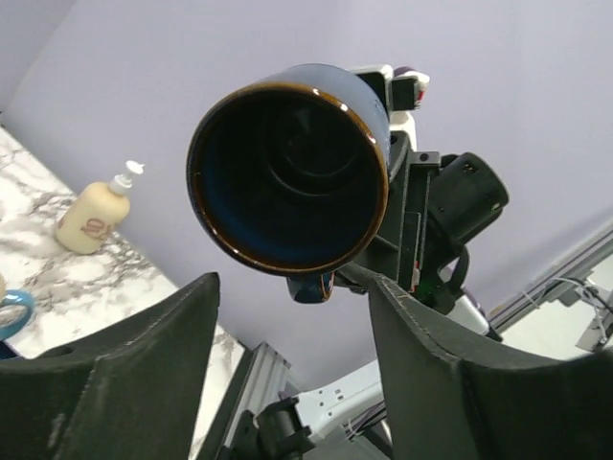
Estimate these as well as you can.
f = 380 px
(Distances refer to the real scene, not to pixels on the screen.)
distance the spot at 137,91 to the spot at 201,21: 7.4 inches.
closer to camera (the spot at 538,271 vs the spot at 343,148): The spot at 343,148.
the spot at 77,327 range from camera: 21.9 inches.
the spot at 463,211 depth value: 11.7 inches.
the spot at 137,91 camera range: 29.2 inches.
measured depth of the spot at 204,35: 27.6 inches.
measured depth of the spot at 201,21: 27.3 inches.
